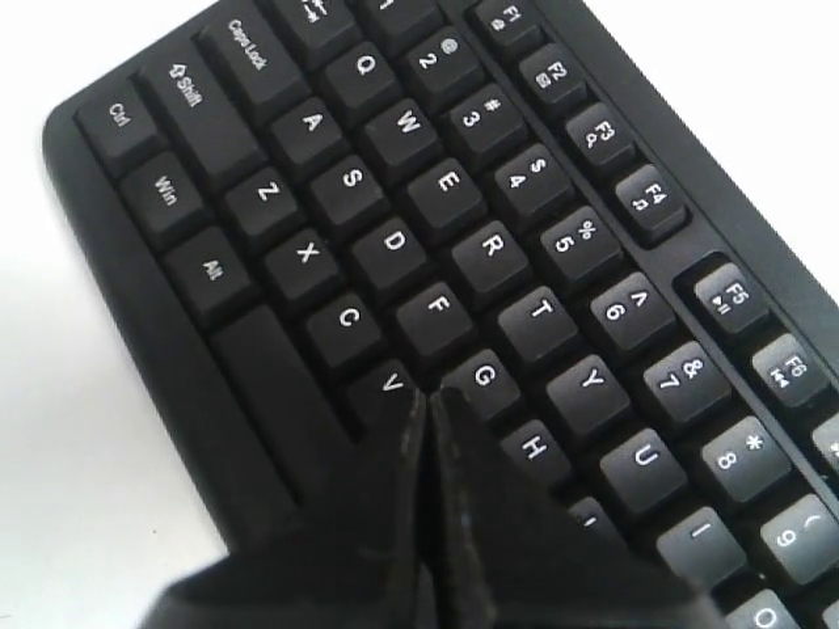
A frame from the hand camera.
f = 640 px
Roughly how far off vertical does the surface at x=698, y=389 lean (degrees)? approximately 88 deg
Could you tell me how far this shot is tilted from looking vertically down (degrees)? approximately 9 deg
